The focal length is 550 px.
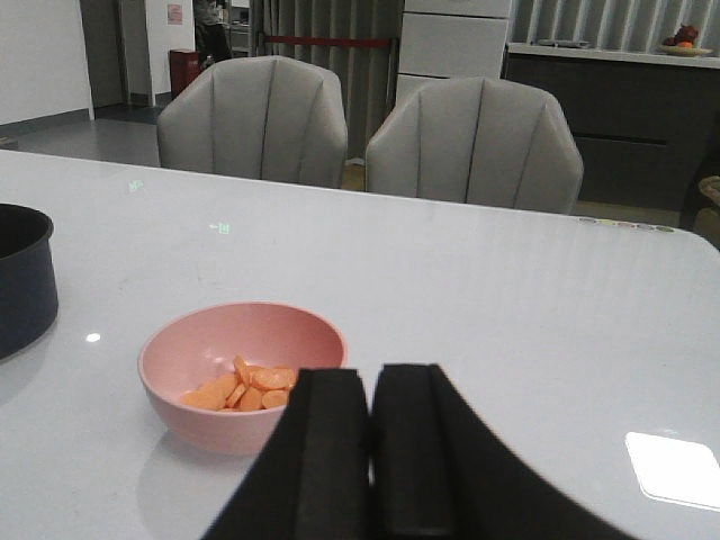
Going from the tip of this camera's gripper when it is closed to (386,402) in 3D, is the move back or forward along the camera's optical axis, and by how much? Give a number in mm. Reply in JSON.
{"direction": "back", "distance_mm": 20}

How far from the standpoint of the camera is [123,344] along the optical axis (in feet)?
1.552

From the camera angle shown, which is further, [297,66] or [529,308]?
[297,66]

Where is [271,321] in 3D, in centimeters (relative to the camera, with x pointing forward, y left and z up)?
(44.5, 6.8, -5.2)

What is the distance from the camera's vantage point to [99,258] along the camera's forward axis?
0.629 meters

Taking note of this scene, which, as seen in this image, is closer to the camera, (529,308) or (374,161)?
(529,308)

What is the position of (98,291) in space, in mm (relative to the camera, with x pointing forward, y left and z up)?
(555, 256, -35)

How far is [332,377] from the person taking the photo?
0.105m

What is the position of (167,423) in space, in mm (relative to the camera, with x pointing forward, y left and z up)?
(345, 117, -103)

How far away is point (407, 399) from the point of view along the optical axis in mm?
97

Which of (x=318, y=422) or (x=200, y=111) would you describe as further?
(x=200, y=111)

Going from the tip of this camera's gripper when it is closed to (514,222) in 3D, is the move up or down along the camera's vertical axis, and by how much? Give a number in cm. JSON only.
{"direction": "up", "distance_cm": 8.6}

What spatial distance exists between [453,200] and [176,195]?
697 millimetres

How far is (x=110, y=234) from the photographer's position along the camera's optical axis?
695mm

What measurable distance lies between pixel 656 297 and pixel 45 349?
62.1 cm

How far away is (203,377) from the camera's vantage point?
413 millimetres

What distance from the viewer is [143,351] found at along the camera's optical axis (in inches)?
14.55

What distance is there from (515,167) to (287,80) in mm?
599

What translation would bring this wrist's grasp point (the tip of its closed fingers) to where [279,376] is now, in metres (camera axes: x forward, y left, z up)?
(0.292, 0.060, -0.056)

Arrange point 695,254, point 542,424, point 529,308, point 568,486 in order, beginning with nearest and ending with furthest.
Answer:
point 568,486 < point 542,424 < point 529,308 < point 695,254

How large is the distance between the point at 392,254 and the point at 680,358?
0.326m

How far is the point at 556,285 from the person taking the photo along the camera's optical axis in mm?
648

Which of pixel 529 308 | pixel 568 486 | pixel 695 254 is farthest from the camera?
pixel 695 254

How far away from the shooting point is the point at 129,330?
0.494 meters

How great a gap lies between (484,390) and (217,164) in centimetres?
112.8

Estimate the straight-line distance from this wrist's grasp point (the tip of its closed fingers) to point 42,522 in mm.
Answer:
282
